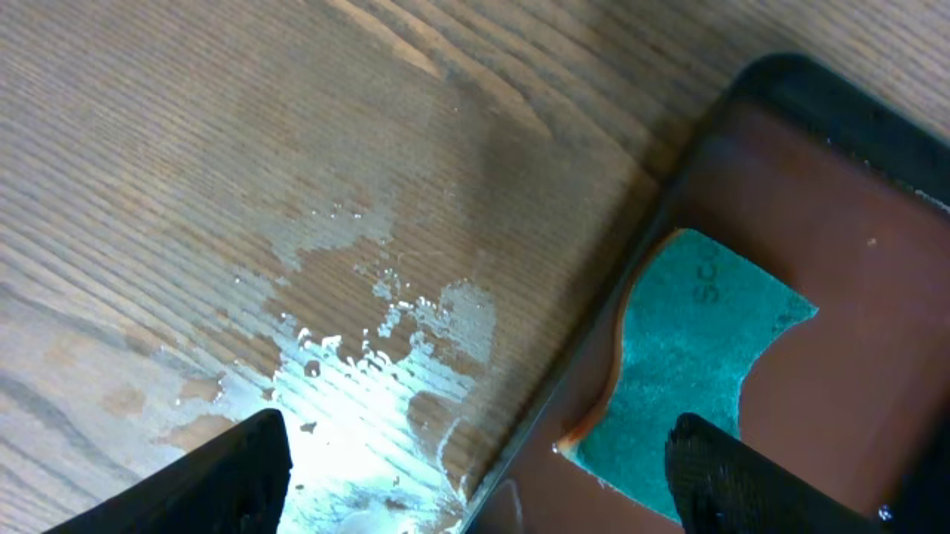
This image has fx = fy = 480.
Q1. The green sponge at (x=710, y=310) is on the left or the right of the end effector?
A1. right

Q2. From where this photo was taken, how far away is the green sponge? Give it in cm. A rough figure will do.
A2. approx. 21cm

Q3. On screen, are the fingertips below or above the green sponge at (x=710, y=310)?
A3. below

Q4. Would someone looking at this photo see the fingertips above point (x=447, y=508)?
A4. yes

